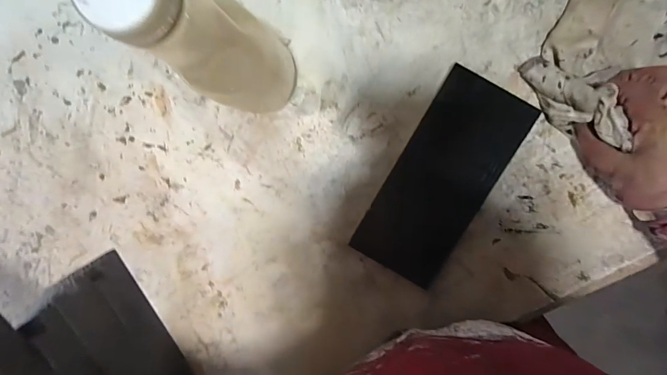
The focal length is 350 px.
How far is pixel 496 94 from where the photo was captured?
0.34 metres

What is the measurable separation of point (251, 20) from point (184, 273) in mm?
286

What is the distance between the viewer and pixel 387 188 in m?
0.35

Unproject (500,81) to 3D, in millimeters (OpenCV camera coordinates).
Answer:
(163, -104, 346)

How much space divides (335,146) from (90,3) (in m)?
0.25

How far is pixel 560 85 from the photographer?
0.31m

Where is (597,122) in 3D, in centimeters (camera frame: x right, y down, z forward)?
(22.3, -5.5, 29.8)

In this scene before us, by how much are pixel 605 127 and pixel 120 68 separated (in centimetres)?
46.6

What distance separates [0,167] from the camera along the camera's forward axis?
1.322ft

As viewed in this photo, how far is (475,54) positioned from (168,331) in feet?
1.48

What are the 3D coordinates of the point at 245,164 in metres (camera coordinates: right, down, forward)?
(-0.094, -0.025, 0.378)

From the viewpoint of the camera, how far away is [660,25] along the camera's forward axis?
12.50 inches

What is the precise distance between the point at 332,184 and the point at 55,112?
315mm

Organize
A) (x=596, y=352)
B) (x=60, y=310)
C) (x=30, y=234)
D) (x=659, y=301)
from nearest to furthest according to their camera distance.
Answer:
(x=60, y=310)
(x=30, y=234)
(x=659, y=301)
(x=596, y=352)

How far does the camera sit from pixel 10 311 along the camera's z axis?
420mm

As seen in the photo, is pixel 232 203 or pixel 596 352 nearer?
pixel 232 203

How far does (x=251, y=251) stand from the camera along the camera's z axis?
1.276 feet

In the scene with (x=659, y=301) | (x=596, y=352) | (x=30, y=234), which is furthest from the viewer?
(x=596, y=352)

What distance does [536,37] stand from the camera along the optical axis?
33.9cm

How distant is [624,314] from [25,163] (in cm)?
157.5

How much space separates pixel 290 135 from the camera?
0.37 meters

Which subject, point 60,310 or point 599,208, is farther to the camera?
point 599,208

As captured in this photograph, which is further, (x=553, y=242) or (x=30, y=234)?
(x=30, y=234)
